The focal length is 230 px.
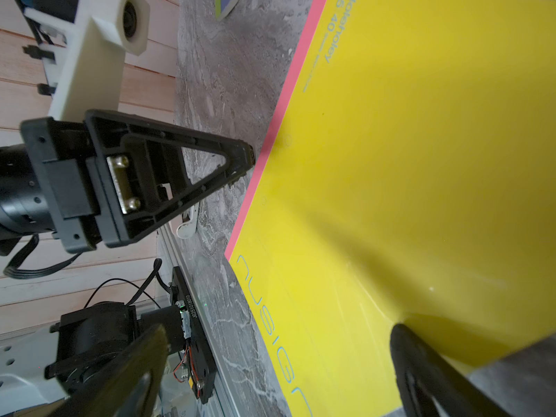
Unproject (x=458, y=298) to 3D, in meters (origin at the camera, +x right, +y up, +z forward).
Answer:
(0.063, -0.029, 0.081)

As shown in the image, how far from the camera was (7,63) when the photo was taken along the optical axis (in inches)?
14.49

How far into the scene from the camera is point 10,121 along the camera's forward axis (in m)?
0.394

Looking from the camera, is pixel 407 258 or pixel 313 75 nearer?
pixel 407 258

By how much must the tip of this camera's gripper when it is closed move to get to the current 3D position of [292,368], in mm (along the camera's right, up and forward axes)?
(8, -54, 67)

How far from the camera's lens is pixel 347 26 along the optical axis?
0.371 feet

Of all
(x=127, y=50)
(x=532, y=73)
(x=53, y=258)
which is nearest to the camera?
(x=532, y=73)

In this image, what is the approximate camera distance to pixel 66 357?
0.800ft

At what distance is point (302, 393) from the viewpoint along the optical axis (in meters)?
0.155

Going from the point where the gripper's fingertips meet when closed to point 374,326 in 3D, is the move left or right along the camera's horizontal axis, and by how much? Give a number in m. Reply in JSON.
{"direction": "right", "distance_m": 0.043}

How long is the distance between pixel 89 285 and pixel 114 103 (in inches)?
23.94

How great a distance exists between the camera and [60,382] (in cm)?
23.6

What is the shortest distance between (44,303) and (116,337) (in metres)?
0.446

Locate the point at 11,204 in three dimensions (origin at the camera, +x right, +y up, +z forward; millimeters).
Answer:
(-149, 2, 132)

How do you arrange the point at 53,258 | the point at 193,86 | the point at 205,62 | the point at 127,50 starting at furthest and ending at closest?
the point at 53,258, the point at 193,86, the point at 205,62, the point at 127,50

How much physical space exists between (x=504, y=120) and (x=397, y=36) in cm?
5.1

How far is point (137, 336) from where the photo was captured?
29.5 centimetres

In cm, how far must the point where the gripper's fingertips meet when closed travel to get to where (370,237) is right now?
5.7

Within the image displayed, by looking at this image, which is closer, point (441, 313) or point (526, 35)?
point (526, 35)

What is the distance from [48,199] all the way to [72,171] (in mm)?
17

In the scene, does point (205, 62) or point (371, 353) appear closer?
point (371, 353)

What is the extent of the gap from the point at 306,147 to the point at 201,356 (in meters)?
0.294

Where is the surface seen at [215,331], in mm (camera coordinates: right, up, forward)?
(-75, -139, 286)

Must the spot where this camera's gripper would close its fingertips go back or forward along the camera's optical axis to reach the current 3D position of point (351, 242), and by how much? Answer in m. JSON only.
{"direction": "forward", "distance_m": 0.021}

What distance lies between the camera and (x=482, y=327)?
0.250 feet

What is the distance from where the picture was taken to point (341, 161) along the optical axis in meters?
0.120

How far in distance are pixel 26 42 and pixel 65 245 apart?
18.69 inches
